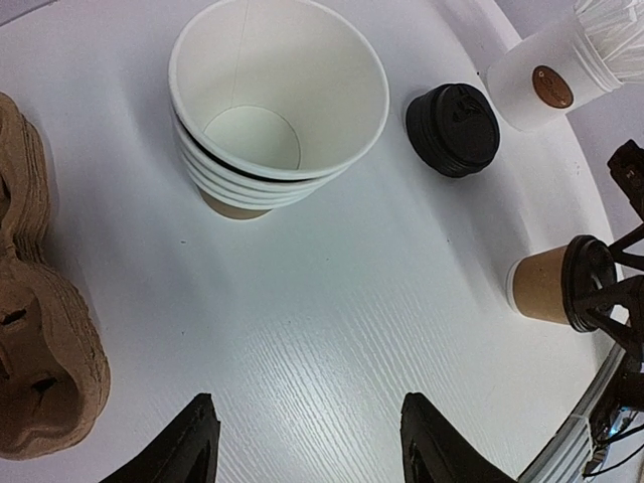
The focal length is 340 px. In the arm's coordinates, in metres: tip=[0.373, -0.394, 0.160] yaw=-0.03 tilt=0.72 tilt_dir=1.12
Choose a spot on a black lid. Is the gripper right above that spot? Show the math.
Black lid: pixel (453, 126)
Going straight down, the gripper lands at: (240, 350)
Gap right in the image ≈ 0.169 m
Gap up in the image ≈ 0.187 m
Image right, in the arm's axes = (cos(yaw), sin(yaw)) = (cos(-0.03), sin(-0.03)) = (1.000, -0.030)
Image up, in the arm's axes = (-sin(yaw), cos(yaw)) = (0.030, 1.000)
Move = gap right · image right + gap up · image up = 0.169 · (1.000, -0.030) + 0.187 · (0.030, 1.000) = (0.175, 0.182) m
Target = tip + move = (0.373, -0.394) + (0.175, 0.182) = (0.548, -0.212) m
Length of the move = √(0.175² + 0.182²) = 0.252 m
Lined up (within 0.02 m)? 0.252 ≥ 0.02, so no
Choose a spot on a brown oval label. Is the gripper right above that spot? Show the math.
Brown oval label: pixel (553, 91)
Going straight down, the gripper lands at: (240, 350)
Gap right in the image ≈ 0.298 m
Gap up in the image ≈ 0.248 m
Image right, in the arm's axes = (cos(yaw), sin(yaw)) = (cos(-0.03), sin(-0.03)) = (1.000, -0.030)
Image up, in the arm's axes = (-sin(yaw), cos(yaw)) = (0.030, 1.000)
Move = gap right · image right + gap up · image up = 0.298 · (1.000, -0.030) + 0.248 · (0.030, 1.000) = (0.305, 0.239) m
Target = tip + move = (0.373, -0.394) + (0.305, 0.239) = (0.678, -0.155) m
Length of the move = √(0.305² + 0.239²) = 0.387 m
Lined up (within 0.02 m)? 0.387 ≥ 0.02, so no
